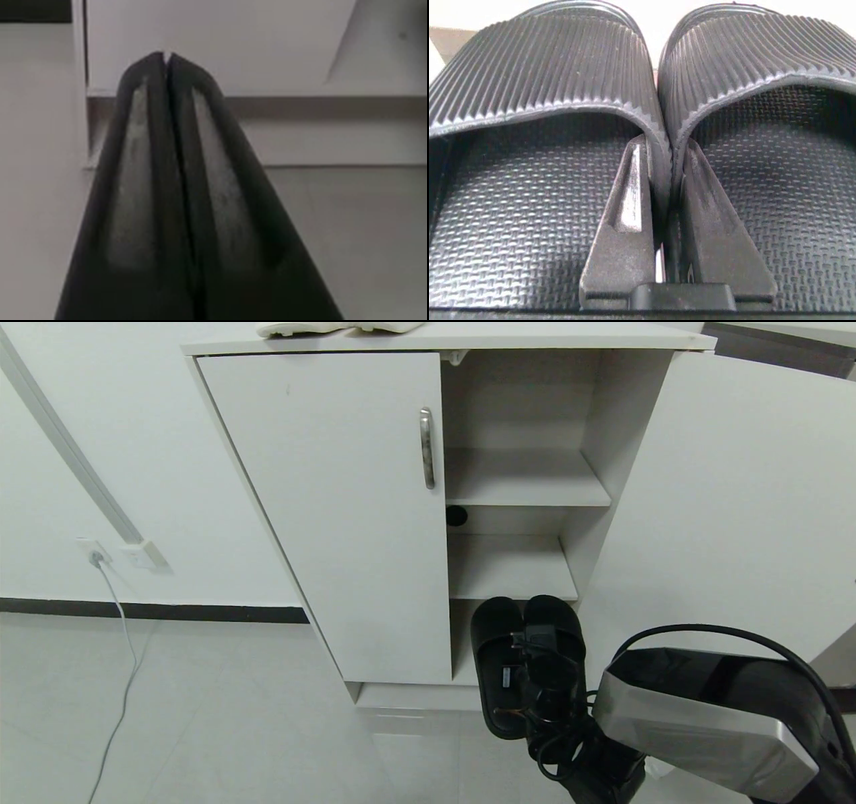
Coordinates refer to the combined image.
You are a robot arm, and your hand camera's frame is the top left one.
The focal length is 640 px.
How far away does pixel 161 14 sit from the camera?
1.694 ft

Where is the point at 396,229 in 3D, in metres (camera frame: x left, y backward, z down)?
(-0.194, -0.728, 0.074)

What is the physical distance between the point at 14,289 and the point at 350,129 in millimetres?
418

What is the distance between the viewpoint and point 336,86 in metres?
0.640

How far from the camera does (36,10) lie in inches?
30.55

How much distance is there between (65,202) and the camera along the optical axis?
66.9cm

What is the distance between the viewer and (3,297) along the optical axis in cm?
60.4

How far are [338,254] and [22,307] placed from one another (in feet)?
1.084

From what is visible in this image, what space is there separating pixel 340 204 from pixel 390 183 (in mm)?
70

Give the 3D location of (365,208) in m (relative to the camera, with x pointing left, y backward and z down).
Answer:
(-0.164, -0.736, 0.052)

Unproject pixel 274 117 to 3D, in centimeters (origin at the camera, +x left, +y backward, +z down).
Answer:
(-6.6, -73.3, -5.0)

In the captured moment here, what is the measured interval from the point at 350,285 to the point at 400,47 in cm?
25.3

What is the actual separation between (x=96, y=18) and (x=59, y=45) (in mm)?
281

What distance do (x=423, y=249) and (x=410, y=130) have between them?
0.468 feet

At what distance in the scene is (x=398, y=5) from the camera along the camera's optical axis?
2.351ft

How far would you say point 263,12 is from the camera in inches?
21.09

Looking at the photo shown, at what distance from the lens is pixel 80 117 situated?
61.8 centimetres

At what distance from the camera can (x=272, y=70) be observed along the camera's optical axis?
59.7cm
